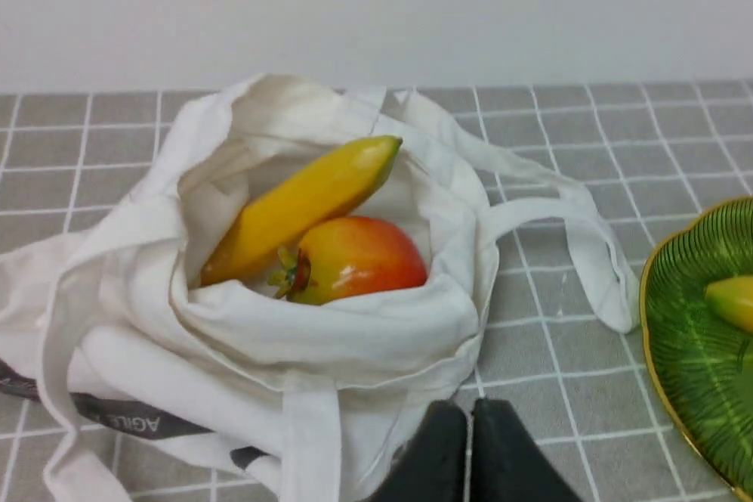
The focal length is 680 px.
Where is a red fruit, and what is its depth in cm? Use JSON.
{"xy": [358, 258], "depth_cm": 35.0}
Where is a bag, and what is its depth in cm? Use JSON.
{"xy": [277, 390], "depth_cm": 31.7}
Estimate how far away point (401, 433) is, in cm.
33.6
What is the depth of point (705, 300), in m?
0.439
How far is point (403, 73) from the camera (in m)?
0.545
